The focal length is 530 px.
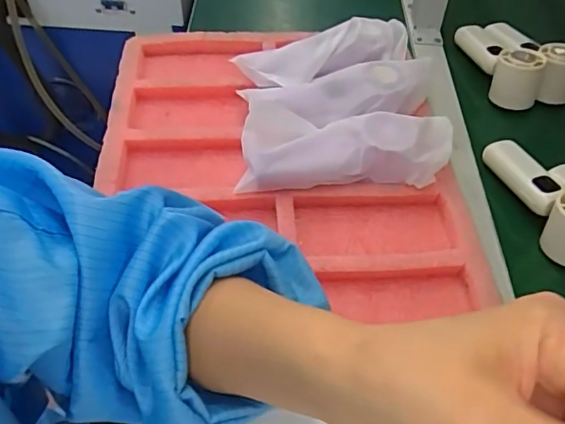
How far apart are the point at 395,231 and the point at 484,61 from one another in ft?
1.009

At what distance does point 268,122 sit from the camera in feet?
1.568

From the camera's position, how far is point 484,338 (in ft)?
0.605

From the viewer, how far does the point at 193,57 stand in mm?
636

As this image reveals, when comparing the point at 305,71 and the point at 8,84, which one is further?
the point at 8,84

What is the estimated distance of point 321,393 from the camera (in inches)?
8.64

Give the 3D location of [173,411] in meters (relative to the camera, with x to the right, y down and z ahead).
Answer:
(-0.058, 0.107, 0.285)

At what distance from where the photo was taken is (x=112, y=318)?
0.306 m

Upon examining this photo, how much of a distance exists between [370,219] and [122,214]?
0.830ft

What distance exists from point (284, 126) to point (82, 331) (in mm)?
263

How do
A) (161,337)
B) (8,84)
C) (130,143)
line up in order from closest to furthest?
1. (161,337)
2. (130,143)
3. (8,84)

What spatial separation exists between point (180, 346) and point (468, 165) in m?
0.402

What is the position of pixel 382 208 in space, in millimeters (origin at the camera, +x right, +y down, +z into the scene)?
(95, -4, 496)

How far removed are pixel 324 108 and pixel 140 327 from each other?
0.308 meters

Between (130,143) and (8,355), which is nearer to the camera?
(8,355)

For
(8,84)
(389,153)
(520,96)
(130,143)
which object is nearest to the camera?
(389,153)

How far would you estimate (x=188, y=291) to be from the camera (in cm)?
28.9

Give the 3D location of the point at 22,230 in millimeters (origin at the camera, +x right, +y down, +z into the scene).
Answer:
(-129, 9, 271)

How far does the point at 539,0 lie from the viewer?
3.962ft

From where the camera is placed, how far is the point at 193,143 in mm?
532

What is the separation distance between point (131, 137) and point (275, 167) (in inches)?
6.14

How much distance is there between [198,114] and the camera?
1.874 feet

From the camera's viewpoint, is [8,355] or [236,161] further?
[236,161]
